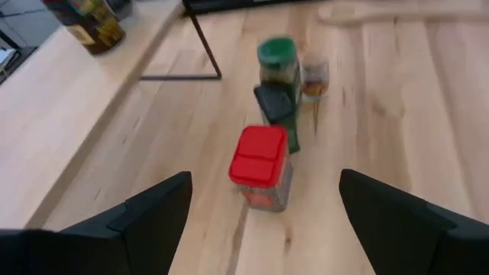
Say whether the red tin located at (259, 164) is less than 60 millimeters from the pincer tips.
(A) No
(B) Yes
(A) No

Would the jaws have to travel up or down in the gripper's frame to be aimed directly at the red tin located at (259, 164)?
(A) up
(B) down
(B) down

